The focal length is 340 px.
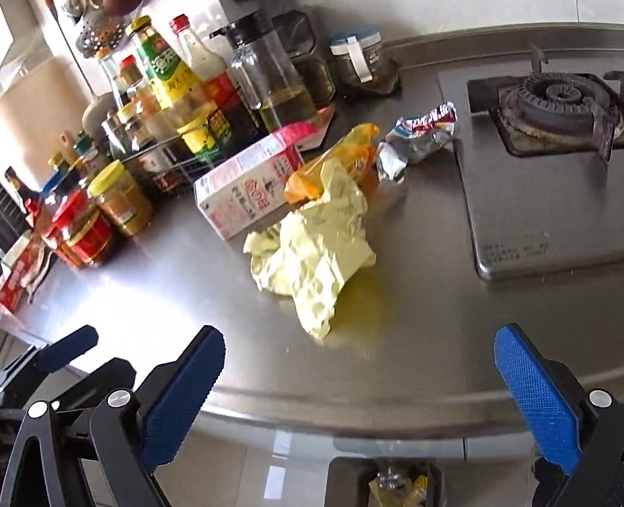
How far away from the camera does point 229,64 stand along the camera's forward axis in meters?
0.47

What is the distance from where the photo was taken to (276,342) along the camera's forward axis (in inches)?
9.93

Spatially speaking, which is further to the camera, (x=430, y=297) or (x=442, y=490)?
(x=442, y=490)

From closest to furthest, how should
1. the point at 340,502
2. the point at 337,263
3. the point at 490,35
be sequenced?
the point at 337,263, the point at 490,35, the point at 340,502

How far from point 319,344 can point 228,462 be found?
1062 millimetres

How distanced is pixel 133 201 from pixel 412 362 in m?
0.47

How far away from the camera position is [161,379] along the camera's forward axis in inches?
3.17

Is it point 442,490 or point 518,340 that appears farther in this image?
point 442,490

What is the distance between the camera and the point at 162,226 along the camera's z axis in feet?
1.54

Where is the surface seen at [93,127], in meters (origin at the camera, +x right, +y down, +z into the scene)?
(-0.450, -0.241, 0.534)

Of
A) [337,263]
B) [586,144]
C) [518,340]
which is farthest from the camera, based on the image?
[586,144]

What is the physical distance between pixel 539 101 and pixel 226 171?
1.149 ft

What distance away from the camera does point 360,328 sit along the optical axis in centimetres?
23.2

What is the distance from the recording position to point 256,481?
3.007 ft

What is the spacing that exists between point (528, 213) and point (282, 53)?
0.36m

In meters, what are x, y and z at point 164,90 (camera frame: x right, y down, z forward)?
(-0.200, -0.207, 0.371)

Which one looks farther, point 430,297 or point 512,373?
point 430,297

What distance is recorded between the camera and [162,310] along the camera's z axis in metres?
0.34

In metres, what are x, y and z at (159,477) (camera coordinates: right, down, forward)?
(-0.651, 0.904, 1.033)

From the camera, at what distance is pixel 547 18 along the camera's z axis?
38.1 cm

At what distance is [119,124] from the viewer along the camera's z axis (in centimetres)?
45.6

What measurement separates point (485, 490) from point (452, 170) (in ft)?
2.82

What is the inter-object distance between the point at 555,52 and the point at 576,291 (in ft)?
1.68
